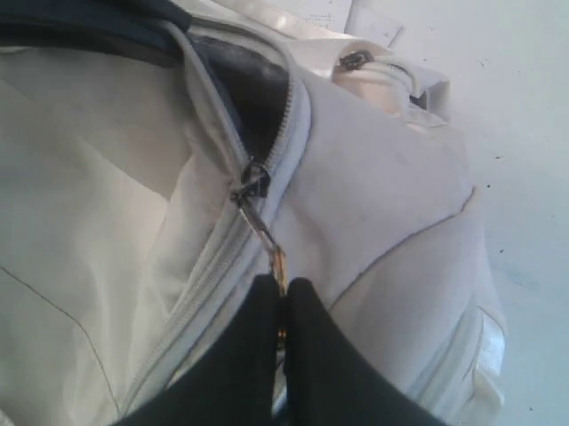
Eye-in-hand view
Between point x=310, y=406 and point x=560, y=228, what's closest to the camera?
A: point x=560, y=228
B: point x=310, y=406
B
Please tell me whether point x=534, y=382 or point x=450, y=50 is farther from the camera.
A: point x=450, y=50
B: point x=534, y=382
A
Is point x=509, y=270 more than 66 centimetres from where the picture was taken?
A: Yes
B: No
B
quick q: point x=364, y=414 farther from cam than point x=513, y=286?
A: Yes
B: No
B
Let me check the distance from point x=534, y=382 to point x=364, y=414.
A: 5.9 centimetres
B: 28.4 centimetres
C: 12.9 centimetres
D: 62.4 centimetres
B
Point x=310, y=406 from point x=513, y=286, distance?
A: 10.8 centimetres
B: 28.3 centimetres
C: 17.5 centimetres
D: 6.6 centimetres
B
